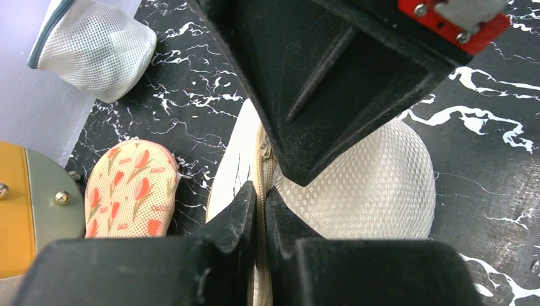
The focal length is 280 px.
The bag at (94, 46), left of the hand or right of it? left
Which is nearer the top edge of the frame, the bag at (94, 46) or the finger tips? The bag at (94, 46)
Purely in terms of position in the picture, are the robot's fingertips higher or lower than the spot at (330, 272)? Higher
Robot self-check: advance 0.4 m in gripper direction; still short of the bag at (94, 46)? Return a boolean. False
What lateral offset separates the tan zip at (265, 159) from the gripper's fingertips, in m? right: 0.002
